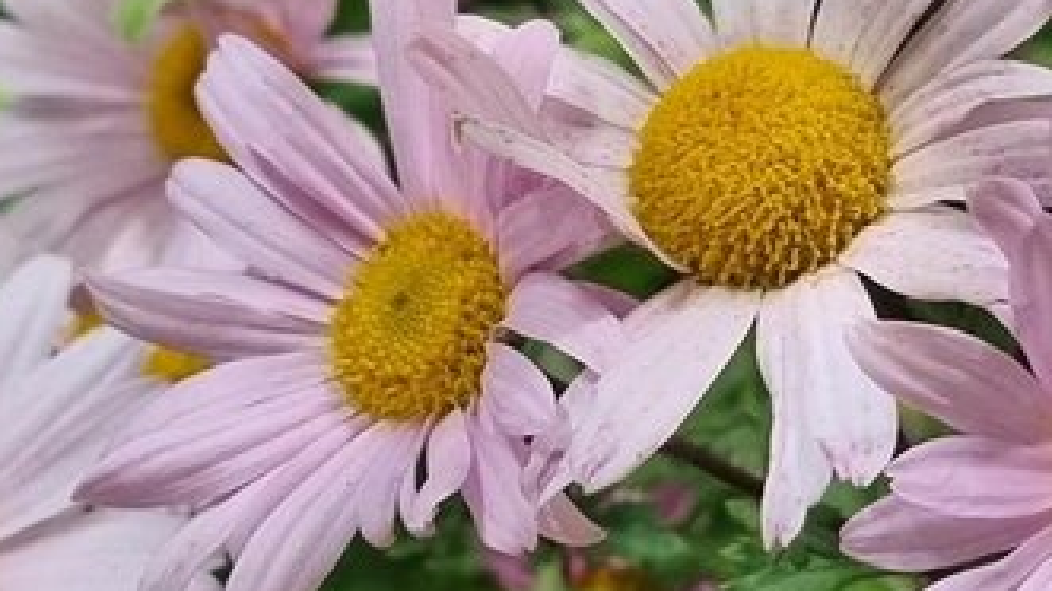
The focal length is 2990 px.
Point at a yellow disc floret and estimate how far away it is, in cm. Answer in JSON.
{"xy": [761, 166], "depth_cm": 18.6}
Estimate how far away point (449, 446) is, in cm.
18.6
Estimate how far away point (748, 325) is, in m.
0.186
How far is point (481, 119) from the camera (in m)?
0.183
